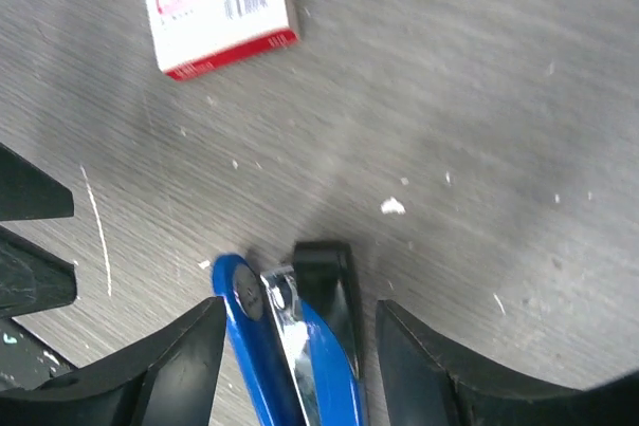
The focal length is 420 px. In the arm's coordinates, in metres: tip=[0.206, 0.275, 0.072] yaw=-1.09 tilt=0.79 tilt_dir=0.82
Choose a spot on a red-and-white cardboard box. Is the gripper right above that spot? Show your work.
Red-and-white cardboard box: at (201, 36)
Spot straight below the gripper: (326, 288)
Error right in the picture ≈ -0.060 m
Error up in the picture ≈ 0.114 m
Picture right, in the arm's axes = (cos(yaw), sin(yaw)) = (cos(-1.09), sin(-1.09)) = (0.462, -0.887)
Picture up, in the arm's axes = (-sin(yaw), cos(yaw)) = (0.887, 0.462)
Move = error right × picture right + error up × picture up = -0.060 × (0.462, -0.887) + 0.114 × (0.887, 0.462) = (0.073, 0.106) m
New position = tip + move = (0.206, 0.275) + (0.073, 0.106) = (0.279, 0.381) m
Length of the move = √(0.073² + 0.106²) = 0.129 m
Lined up (within 0.02 m)? 0.129 ≥ 0.02, so no
